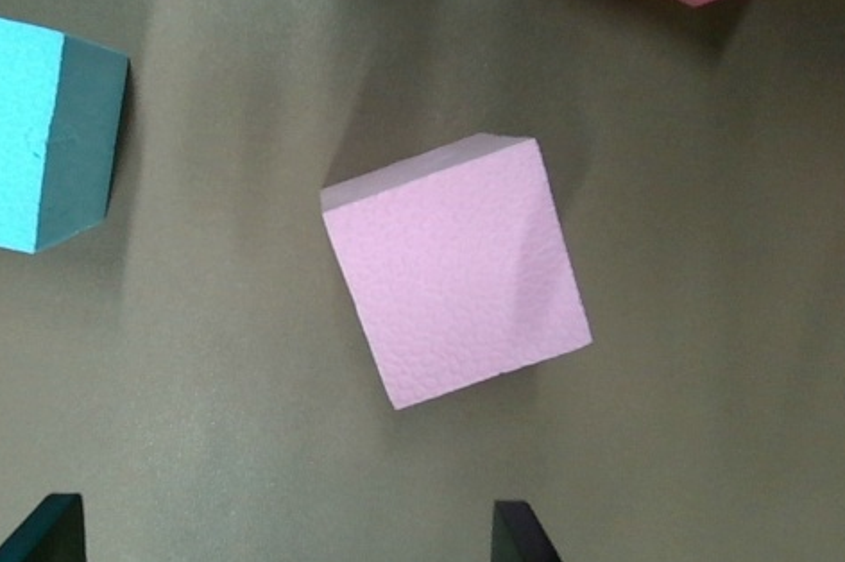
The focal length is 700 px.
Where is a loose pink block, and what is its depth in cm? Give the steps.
Location: (457, 272)
Endpoints: (353, 301), (562, 230)
Size in pixels = √((562 - 353)² + (301 - 230)²) = 221 px
Actual size ≈ 5.9 cm
Depth = focal length × actual size / size in pixels = 700 × 5.9 / 221 = 18.7 cm
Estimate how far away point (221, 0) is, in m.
0.23
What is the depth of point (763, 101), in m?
0.24
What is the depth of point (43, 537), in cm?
13.2
